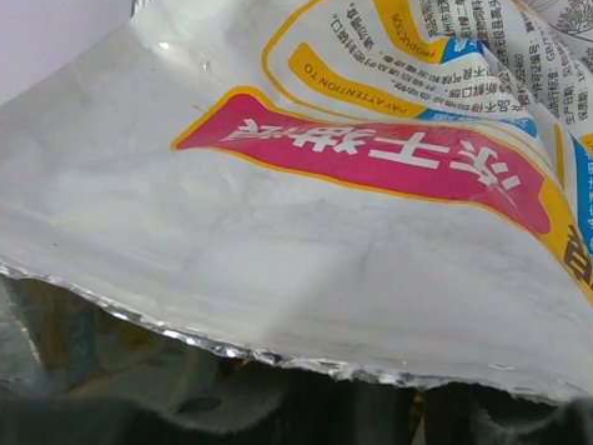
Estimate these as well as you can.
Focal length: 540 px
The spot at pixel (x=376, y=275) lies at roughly 3 inches from the camera.
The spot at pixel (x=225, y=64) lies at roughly 5 inches from the camera.
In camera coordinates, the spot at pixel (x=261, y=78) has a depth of 5 inches.
